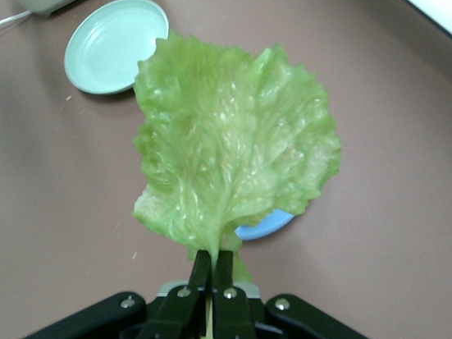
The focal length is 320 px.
<question>Tell me the width of the lettuce in the real world. Tell me briefly.</question>
<answer>95 mm</answer>
